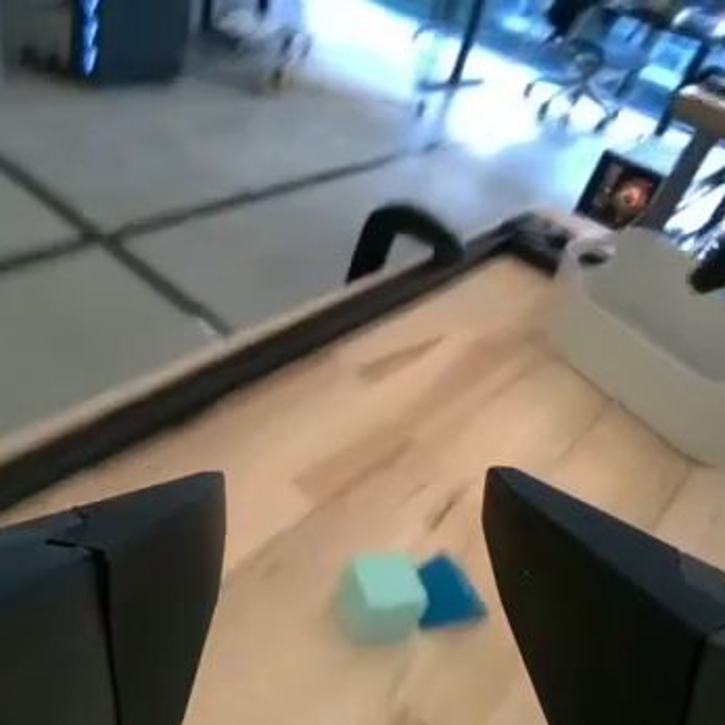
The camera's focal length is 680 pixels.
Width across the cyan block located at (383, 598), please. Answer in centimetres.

~4.1 cm

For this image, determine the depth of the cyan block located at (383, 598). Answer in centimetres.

~30.9 cm

